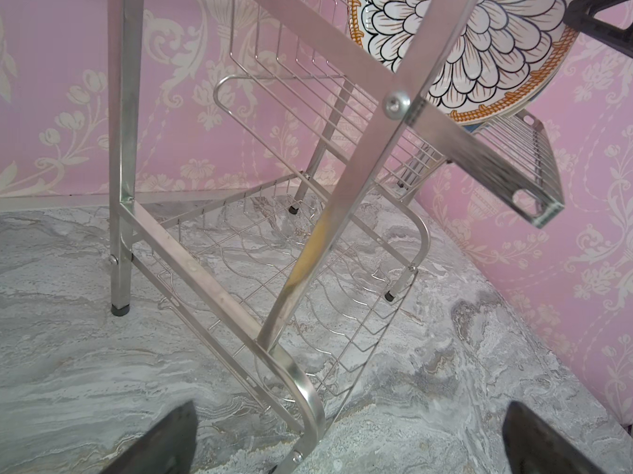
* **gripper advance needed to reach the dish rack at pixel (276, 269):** 350 mm
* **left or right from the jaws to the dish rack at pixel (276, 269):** left
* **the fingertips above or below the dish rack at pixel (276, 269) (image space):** below
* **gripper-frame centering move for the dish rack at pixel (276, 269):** 106 mm left, then 165 mm down
